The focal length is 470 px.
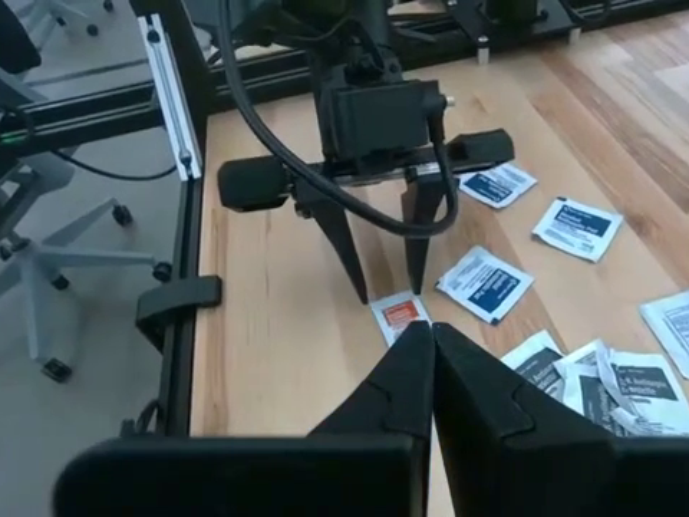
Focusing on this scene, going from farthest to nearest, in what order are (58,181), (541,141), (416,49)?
(58,181) → (416,49) → (541,141)

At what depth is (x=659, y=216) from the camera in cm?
32.0

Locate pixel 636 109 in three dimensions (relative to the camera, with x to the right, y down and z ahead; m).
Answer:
(0.267, -0.136, 0.402)

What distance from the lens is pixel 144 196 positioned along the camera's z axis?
1787 mm

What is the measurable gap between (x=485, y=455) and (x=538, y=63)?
51.2 centimetres

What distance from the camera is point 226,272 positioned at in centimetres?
36.7

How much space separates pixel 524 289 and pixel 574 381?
7.4 centimetres

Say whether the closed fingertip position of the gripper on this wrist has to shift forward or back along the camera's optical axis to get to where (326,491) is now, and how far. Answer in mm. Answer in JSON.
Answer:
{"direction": "back", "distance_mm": 71}

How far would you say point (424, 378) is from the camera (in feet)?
0.246

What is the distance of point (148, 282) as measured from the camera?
1.529 metres

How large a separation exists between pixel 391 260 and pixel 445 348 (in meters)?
0.255

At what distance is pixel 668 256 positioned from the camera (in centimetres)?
29.7

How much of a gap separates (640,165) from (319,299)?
27.8 centimetres

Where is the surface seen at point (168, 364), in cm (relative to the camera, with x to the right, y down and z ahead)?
(-11.6, 7.0, 32.2)

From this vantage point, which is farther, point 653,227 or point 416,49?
point 416,49

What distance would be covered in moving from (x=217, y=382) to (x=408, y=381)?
25.7 cm

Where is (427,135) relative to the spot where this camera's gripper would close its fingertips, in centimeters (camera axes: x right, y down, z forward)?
(2.4, -8.4, 13.7)

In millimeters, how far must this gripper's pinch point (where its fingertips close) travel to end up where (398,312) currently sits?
205

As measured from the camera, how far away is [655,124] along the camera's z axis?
38.5cm

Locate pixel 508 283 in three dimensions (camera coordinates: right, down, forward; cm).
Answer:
(11.1, 1.7, 30.8)

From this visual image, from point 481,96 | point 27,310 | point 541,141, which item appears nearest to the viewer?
point 541,141

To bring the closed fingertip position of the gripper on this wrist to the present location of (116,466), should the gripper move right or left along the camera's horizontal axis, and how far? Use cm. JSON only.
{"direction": "left", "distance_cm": 3.8}

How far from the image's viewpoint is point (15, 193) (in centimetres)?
124.8

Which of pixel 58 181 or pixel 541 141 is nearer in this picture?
pixel 541 141

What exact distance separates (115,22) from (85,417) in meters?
2.824

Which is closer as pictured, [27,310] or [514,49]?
[514,49]

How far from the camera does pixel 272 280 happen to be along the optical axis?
0.352 m
